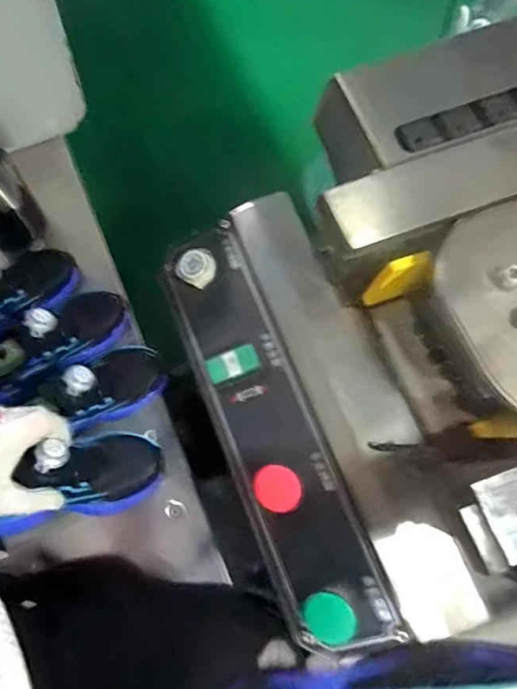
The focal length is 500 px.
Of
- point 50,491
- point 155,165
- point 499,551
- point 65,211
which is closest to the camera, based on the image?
point 499,551

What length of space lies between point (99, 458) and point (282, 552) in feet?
0.65

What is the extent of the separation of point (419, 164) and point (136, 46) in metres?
1.47

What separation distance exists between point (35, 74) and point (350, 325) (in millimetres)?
517

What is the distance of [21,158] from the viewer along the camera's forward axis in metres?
0.69

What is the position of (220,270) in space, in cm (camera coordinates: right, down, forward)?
(-4.3, -7.9, 51.4)

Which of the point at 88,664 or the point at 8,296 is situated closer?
the point at 88,664

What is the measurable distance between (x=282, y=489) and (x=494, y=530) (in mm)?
164

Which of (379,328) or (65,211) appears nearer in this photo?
(379,328)

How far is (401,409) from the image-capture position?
48.4 centimetres

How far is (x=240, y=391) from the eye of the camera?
0.49m

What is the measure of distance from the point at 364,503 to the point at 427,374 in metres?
0.13

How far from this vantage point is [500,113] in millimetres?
478

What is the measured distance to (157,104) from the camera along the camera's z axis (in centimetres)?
165.3

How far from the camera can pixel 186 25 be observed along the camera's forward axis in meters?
1.62

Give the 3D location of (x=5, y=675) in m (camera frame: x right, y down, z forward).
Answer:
(-0.228, 0.295, 0.426)

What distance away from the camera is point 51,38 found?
55.5 centimetres

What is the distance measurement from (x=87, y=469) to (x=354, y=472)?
0.834 feet

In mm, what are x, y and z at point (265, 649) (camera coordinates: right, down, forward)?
(1, 190, 327)

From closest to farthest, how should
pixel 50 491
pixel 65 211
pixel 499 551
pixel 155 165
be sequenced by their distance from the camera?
pixel 499 551 < pixel 50 491 < pixel 65 211 < pixel 155 165

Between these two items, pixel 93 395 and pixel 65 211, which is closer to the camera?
pixel 93 395

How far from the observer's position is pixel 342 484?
468 mm

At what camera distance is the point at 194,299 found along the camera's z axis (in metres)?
0.52
